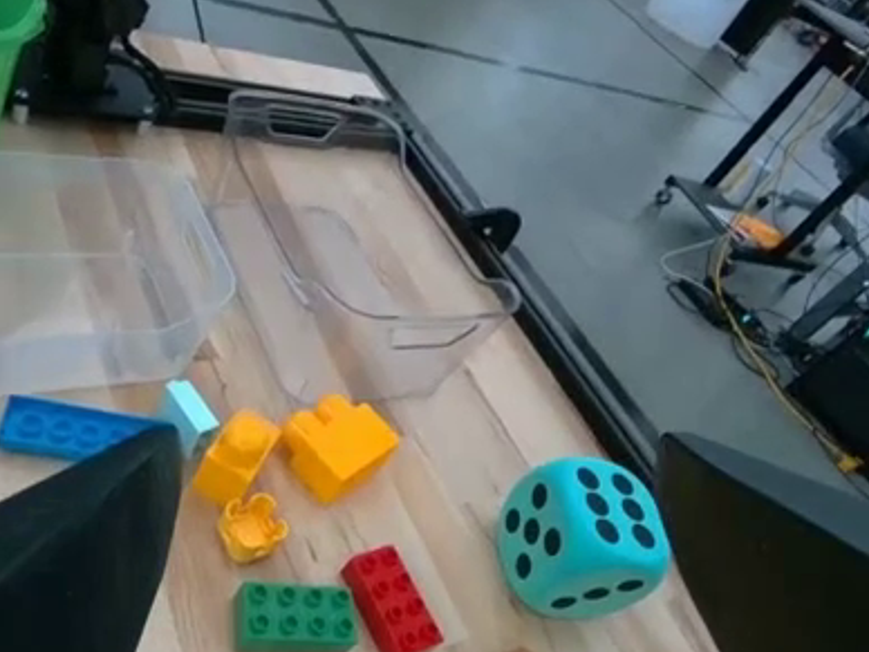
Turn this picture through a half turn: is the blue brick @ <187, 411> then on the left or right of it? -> right
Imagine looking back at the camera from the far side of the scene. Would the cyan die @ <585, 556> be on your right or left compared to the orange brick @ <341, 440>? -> left
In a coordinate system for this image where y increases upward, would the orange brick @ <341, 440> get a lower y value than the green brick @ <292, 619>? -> no
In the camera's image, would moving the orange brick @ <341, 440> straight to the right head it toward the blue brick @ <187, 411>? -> no
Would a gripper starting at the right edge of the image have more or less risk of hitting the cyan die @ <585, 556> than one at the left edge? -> more
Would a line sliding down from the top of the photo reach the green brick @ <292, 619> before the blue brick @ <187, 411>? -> no
